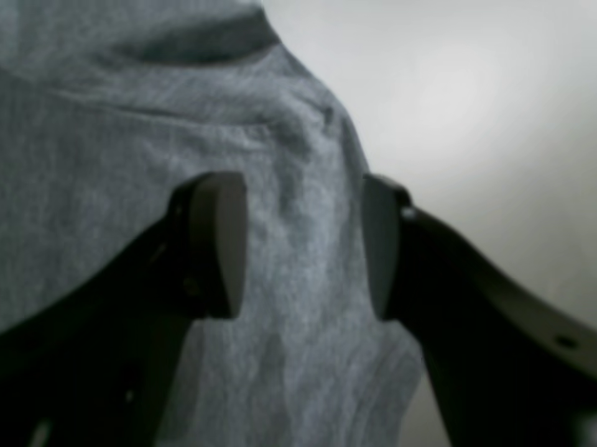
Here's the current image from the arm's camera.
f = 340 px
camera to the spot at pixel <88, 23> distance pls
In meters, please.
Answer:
0.199 meters
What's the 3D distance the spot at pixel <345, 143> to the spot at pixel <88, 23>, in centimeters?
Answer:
16.7 centimeters
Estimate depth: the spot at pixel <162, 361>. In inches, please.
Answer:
3.3 inches
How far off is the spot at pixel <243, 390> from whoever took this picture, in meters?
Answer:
0.190 meters
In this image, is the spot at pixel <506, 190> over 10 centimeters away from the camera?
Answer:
yes
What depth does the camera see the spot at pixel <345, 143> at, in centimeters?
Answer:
22.5 centimeters
